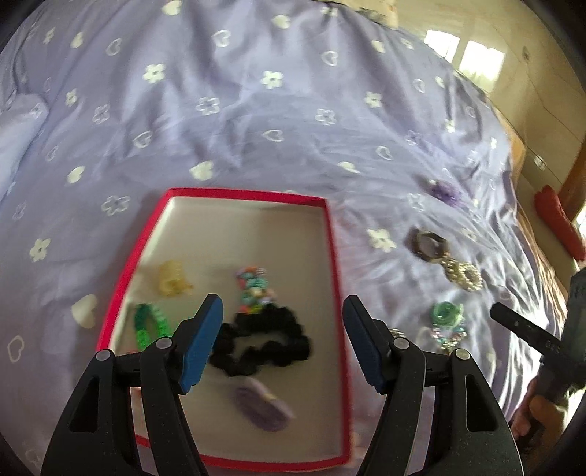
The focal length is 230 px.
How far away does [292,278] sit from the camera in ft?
0.766

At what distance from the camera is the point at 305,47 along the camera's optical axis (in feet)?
1.153

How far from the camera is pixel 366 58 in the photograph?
1.221 ft

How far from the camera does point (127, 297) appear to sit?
0.598 feet

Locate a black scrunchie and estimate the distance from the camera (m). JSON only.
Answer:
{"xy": [271, 346], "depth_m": 0.166}

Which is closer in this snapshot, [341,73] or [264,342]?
[264,342]

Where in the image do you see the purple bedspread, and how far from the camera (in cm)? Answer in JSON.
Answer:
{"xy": [278, 121], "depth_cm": 40.0}

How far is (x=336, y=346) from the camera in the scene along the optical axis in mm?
183

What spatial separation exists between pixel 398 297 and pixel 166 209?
0.308 meters

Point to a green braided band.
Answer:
(148, 324)

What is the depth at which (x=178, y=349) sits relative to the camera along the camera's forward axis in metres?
0.069

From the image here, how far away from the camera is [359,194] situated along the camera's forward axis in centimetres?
33.3

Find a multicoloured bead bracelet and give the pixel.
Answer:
(252, 285)

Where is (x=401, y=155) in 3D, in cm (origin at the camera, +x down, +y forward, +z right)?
(-20.0, 44.6, 27.7)

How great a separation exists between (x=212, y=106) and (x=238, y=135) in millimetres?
92

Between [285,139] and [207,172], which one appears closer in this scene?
[207,172]

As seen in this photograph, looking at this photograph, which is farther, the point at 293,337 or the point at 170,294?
the point at 170,294

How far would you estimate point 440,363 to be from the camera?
0.061 m

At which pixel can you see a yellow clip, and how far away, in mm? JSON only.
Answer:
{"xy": [172, 280], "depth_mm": 188}

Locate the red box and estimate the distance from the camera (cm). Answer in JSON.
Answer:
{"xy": [330, 252], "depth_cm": 23.7}

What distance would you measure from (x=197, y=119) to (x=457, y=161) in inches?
26.91

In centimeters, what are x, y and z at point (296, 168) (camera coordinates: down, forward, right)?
(-11.4, 34.4, 2.3)

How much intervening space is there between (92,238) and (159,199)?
0.110 m
